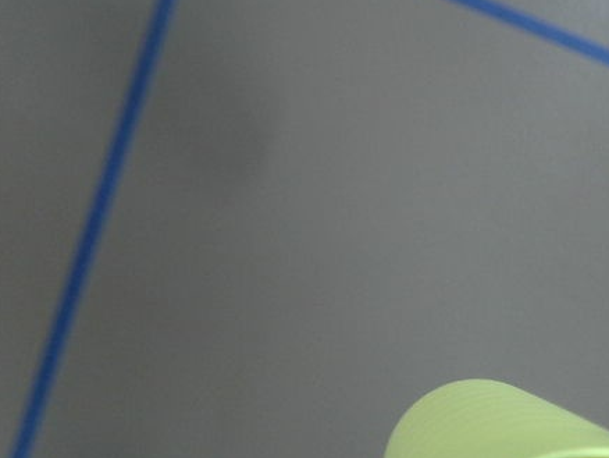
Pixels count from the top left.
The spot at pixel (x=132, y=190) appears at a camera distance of 0.389 m.
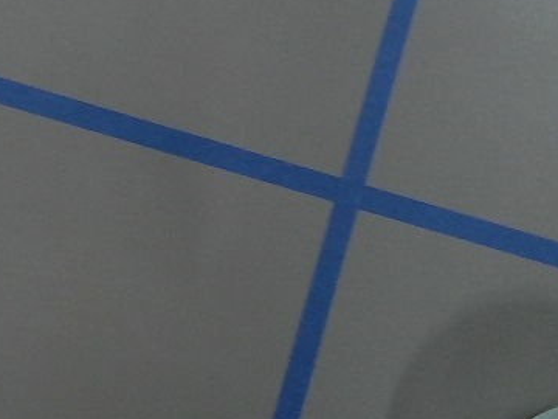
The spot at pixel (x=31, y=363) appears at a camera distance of 0.265 m.
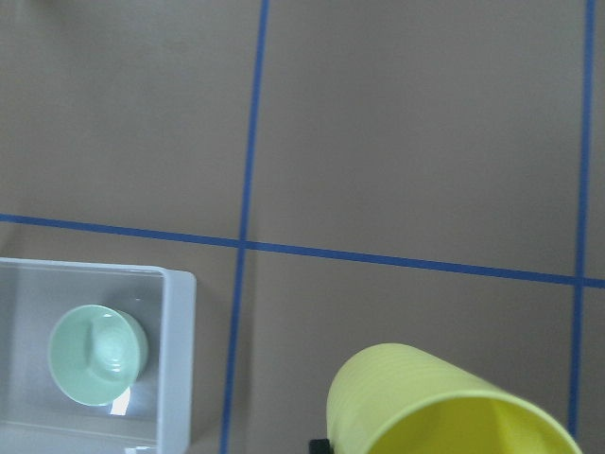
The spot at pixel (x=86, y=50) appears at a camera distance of 0.611 m.
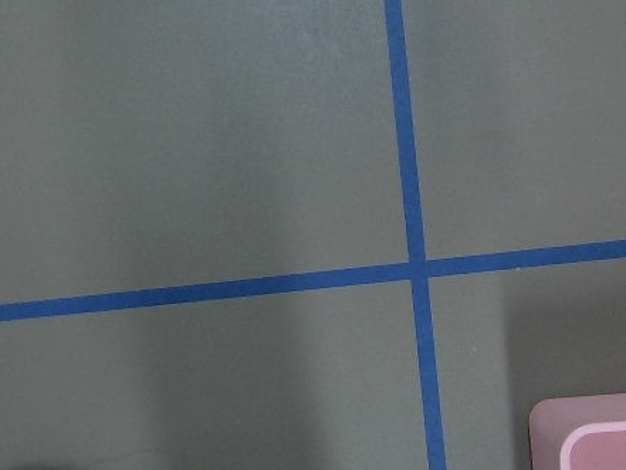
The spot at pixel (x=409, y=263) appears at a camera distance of 0.380 m.
